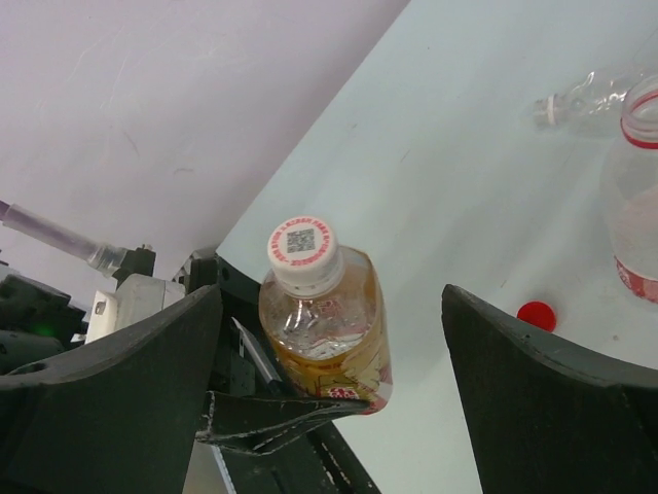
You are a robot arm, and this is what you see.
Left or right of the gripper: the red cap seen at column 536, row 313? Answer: Easy: right.
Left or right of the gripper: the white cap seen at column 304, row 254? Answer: Easy: left.
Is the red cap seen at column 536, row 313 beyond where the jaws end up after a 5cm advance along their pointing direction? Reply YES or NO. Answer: YES
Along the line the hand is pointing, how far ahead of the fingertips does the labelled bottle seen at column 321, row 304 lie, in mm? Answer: Around 16mm to go.
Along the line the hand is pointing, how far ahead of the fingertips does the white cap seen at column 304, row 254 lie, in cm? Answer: Approx. 2.0cm.
